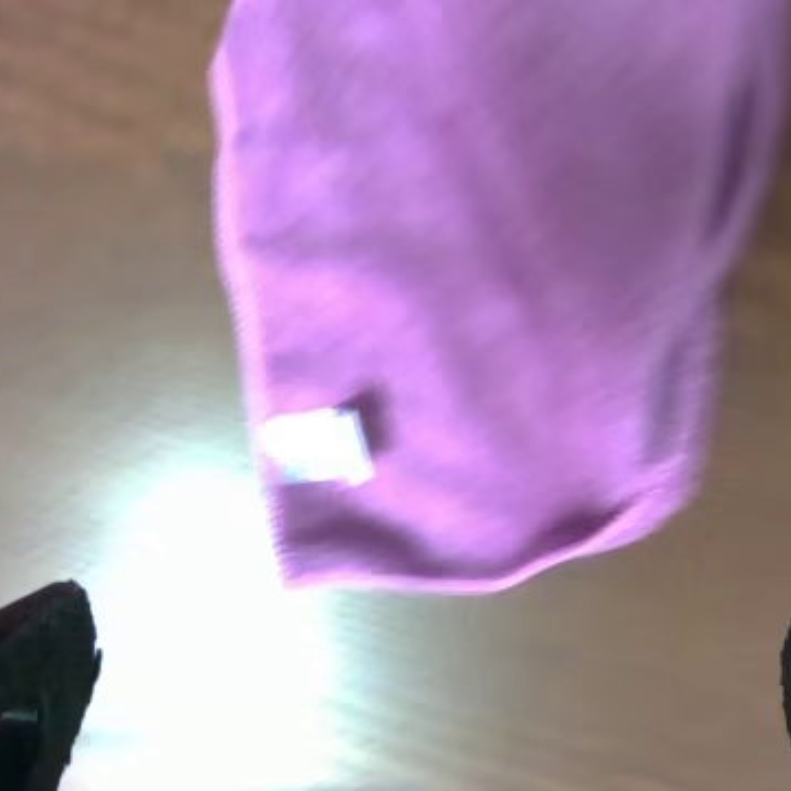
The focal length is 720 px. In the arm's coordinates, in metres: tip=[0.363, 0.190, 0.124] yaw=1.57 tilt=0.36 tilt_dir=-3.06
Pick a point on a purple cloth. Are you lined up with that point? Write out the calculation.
Purple cloth: pixel (497, 161)
Spot straight below the gripper: (450, 472)
Gap right in the image ≈ 0.013 m
Gap up in the image ≈ 0.096 m
Image right, in the arm's axes = (cos(yaw), sin(yaw)) = (cos(1.57), sin(1.57)) = (0.001, 1.000)
Image up, in the arm's axes = (-sin(yaw), cos(yaw)) = (-1.000, 0.001)
Move = gap right × image right + gap up × image up = 0.013 × (0.001, 1.000) + 0.096 × (-1.000, 0.001) = (-0.096, 0.013) m
Goal = tip + move = (0.363, 0.190) + (-0.096, 0.013) = (0.267, 0.203) m
Distance to move = √((-0.096)² + 0.013²) = 0.097 m
Lined up (within 0.02 m)? 0.097 ≥ 0.02, so no
